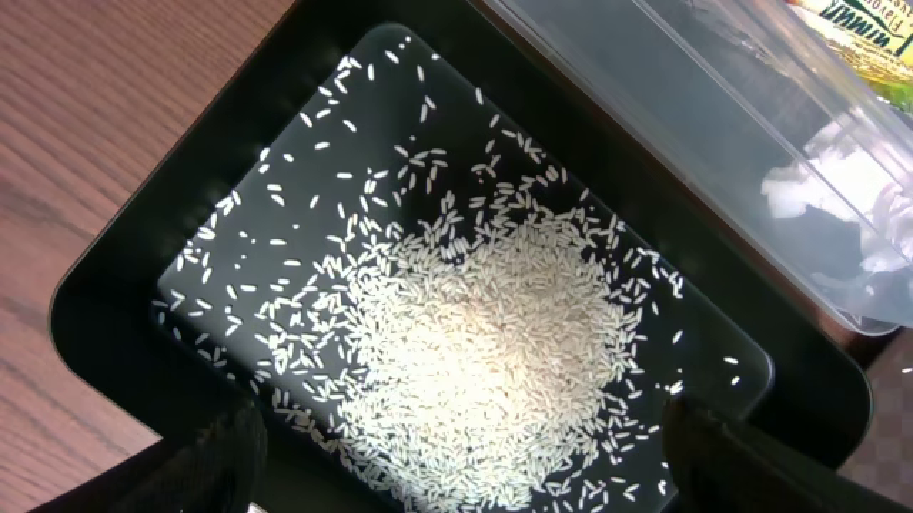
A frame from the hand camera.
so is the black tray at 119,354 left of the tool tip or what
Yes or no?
Yes
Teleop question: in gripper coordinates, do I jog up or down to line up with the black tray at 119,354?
Down
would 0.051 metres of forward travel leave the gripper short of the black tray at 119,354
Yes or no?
Yes
